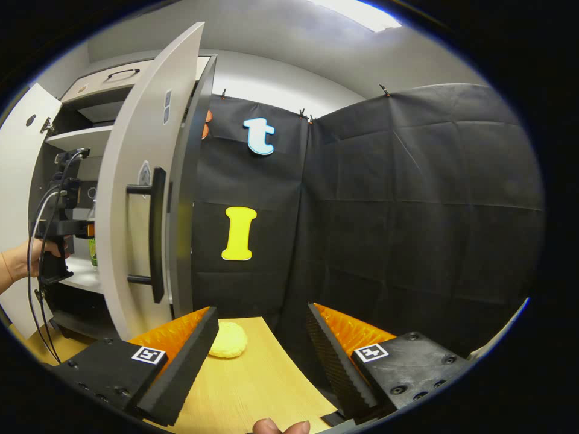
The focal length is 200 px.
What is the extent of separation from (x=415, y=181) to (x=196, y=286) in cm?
117.7

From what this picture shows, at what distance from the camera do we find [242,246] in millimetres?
1004

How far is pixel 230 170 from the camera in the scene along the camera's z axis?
964 mm

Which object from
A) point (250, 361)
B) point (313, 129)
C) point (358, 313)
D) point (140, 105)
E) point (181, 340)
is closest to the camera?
point (181, 340)

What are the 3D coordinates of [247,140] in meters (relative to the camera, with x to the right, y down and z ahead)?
(-0.226, -0.500, 1.014)

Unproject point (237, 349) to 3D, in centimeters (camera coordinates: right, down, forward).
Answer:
(-14.6, 49.1, 47.3)

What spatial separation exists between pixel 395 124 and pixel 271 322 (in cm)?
150.7

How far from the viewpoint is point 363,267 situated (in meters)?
0.787

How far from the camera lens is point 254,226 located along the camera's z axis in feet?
3.411

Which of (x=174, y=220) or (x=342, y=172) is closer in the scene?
(x=174, y=220)

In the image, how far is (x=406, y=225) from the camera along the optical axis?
663 mm

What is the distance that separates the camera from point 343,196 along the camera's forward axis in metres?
0.946

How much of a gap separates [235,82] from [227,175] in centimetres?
98.2

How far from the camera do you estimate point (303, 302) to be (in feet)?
3.450

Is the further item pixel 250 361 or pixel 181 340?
pixel 250 361

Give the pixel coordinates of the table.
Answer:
[257, 386]

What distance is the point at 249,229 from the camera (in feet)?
3.367

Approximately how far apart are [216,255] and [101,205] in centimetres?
90.0
